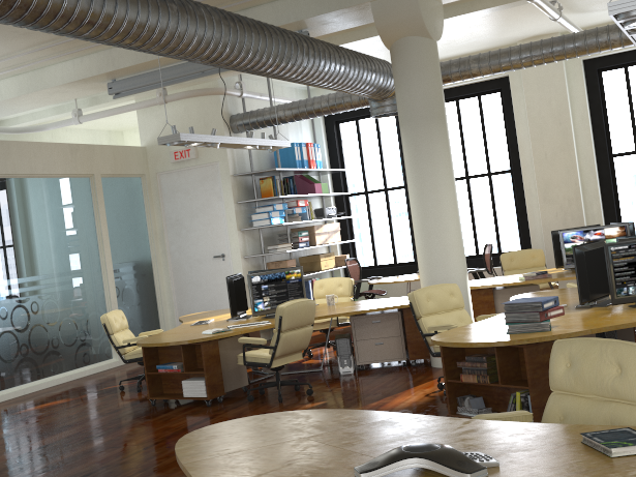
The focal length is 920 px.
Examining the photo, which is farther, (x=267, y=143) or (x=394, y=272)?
(x=394, y=272)

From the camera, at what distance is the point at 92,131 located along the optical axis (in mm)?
18898

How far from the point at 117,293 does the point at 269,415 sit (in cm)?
973

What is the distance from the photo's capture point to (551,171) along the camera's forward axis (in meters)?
16.4

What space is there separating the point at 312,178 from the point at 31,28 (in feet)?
36.4

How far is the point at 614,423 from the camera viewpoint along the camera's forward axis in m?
4.50

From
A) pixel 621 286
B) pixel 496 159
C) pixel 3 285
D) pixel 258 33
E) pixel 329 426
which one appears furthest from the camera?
pixel 496 159

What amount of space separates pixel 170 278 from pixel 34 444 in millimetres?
7058

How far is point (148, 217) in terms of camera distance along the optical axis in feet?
50.4

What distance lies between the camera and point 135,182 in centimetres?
1519

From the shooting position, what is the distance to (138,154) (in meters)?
15.2

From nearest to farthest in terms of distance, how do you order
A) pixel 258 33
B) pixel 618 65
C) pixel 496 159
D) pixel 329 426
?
pixel 329 426
pixel 258 33
pixel 618 65
pixel 496 159

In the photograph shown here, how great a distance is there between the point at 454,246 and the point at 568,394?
5.88 meters

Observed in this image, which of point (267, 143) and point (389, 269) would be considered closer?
point (267, 143)

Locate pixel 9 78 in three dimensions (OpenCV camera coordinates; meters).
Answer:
(-4.34, -2.29, 12.50)

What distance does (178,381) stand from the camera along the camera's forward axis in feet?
33.2

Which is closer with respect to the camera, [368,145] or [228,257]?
[228,257]

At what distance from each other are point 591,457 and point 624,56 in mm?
13818

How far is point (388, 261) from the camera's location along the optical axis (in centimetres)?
2376

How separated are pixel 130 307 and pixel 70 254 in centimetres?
170

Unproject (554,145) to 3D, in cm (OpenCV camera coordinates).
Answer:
(385, -155, 1640)

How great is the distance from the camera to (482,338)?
23.7 ft

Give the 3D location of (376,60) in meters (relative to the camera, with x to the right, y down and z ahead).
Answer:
(0.70, -2.23, 11.87)
